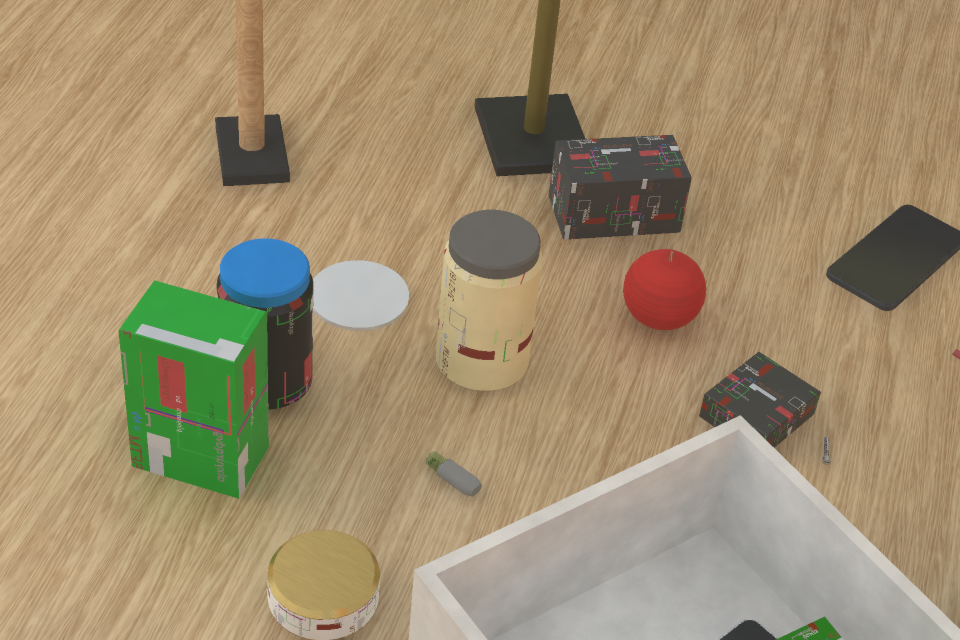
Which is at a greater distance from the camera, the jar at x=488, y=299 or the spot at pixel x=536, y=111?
The spot at pixel x=536, y=111.
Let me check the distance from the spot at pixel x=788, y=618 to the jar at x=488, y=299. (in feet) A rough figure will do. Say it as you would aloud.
One foot.
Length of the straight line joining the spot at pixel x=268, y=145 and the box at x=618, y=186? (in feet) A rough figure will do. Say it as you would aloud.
One foot.
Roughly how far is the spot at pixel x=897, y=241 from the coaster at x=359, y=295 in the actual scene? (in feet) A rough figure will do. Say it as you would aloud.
Two feet.
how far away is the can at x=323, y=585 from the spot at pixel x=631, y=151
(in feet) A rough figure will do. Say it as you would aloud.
Two feet.
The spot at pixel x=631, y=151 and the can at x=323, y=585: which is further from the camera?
The spot at pixel x=631, y=151.
